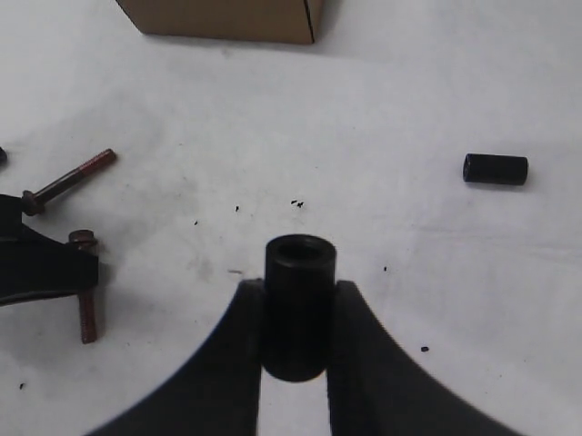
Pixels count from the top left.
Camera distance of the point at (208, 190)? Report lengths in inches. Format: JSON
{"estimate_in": 12.1}

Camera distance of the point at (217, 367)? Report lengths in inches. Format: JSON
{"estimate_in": 3.0}

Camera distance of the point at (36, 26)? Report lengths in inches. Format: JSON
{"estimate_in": 14.9}

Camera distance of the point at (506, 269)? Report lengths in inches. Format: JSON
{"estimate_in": 10.4}

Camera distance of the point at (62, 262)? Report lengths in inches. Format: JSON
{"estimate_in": 10.0}

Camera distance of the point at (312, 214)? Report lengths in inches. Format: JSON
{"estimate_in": 11.4}

